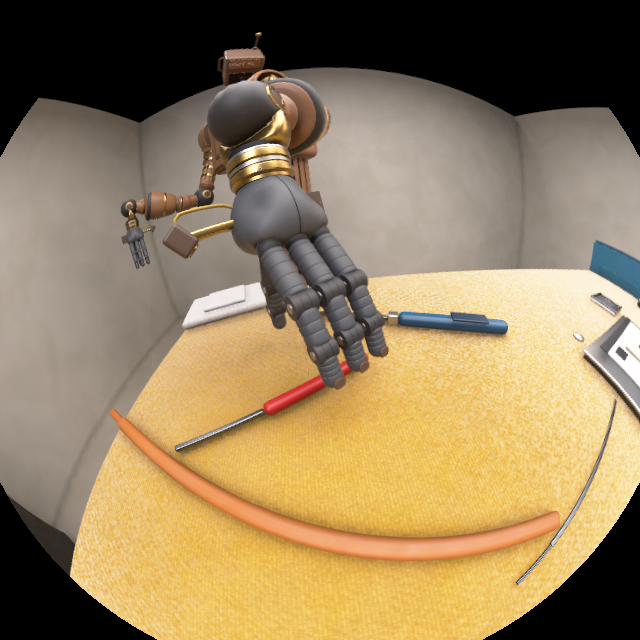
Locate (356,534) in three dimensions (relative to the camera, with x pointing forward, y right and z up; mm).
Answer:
(84, 22, -131)

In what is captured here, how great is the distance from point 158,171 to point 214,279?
1.434 m

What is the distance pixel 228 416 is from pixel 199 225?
2.240 metres

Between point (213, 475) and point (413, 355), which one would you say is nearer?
point (213, 475)

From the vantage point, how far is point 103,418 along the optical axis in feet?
2.999

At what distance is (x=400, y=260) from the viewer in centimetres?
215.6

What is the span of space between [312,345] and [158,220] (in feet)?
8.490

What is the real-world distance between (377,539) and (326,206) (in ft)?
7.039

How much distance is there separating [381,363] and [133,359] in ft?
7.068

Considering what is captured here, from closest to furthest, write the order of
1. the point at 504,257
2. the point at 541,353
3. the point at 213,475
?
1. the point at 213,475
2. the point at 541,353
3. the point at 504,257

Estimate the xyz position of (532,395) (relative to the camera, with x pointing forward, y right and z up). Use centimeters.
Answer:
(14.5, 23.5, -8.3)

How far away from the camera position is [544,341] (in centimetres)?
20.7

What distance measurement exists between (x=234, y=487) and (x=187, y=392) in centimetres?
14.4

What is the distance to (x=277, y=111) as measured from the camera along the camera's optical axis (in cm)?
12.4

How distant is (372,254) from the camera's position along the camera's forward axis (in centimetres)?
211.1

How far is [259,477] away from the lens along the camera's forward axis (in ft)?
0.444

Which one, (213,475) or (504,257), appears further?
(504,257)

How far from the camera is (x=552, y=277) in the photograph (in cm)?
42.8

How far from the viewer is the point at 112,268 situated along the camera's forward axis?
1222 mm

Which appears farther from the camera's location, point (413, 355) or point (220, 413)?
point (413, 355)

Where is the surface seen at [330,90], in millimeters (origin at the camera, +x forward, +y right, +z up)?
(1232, 101, 2209)

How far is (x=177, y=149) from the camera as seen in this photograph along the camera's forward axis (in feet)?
4.485

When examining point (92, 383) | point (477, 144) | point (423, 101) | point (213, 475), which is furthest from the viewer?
point (477, 144)
